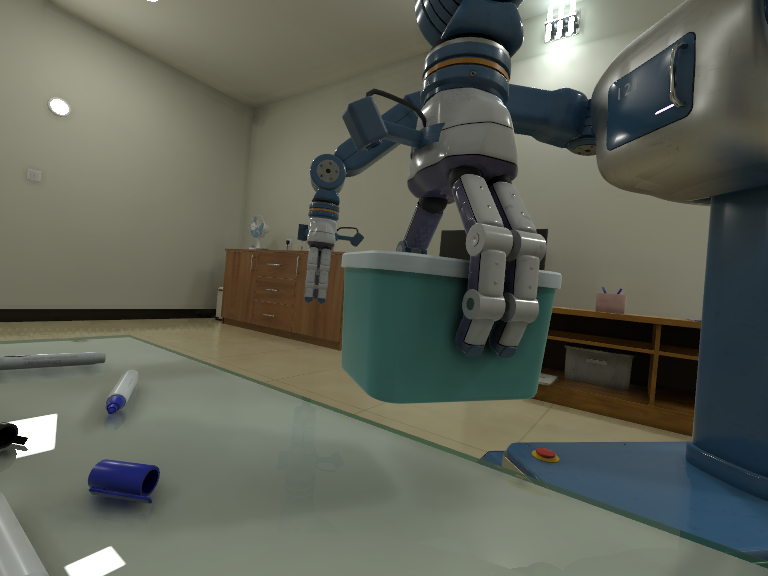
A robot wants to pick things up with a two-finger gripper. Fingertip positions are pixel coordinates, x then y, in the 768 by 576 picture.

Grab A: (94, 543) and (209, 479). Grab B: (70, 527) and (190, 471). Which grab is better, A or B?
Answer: B

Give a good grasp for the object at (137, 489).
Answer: [[72, 491], [168, 506]]

